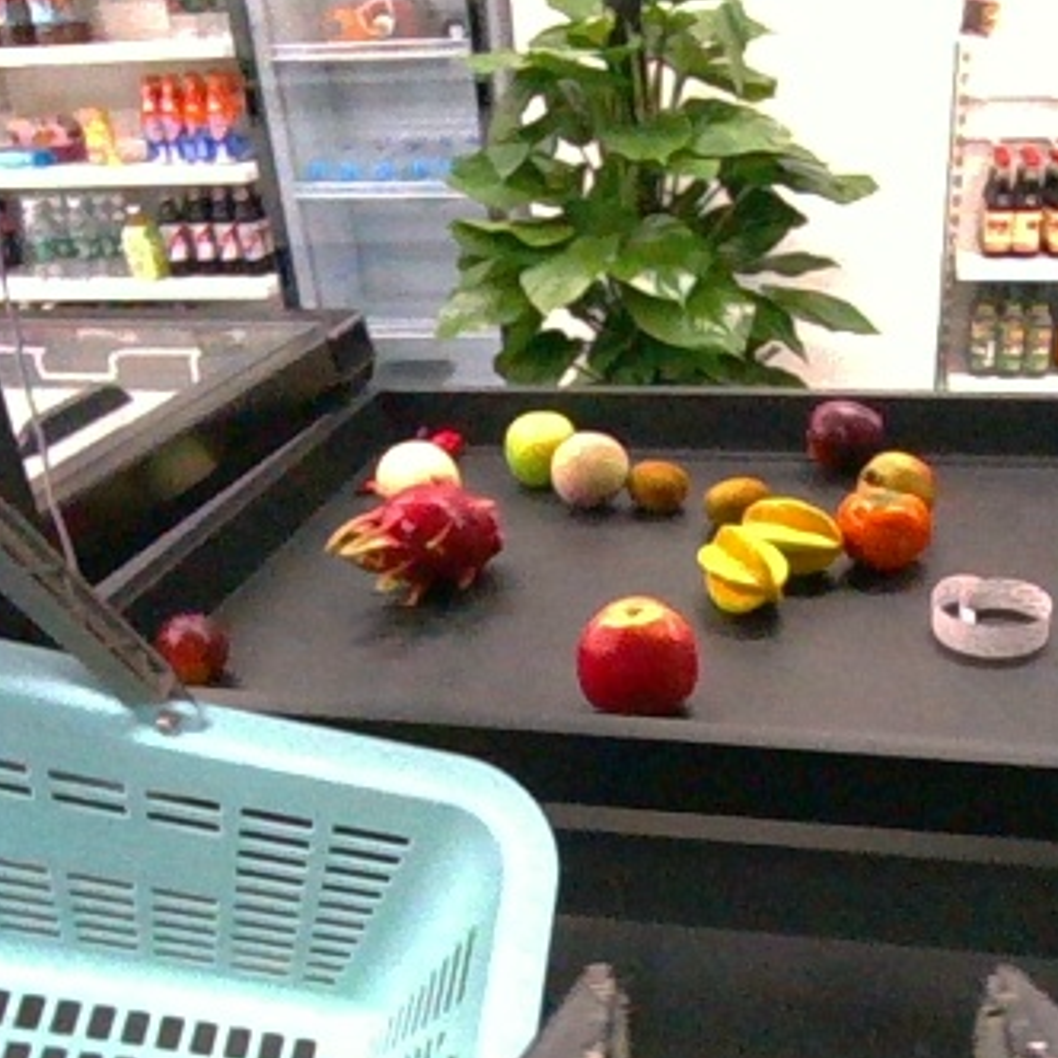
Counting objects from the left edge of the photo, would the dragon fruit at column 419, row 536 be counted before the red apple? Yes
For the red apple to have a larger x coordinate than the tape roll, which way must the x-axis increase across the image: left or right? Left
In the camera image, which way does the gripper travel when it goes straight from the tape roll over to the dragon fruit at column 419, row 536: left or right? Left
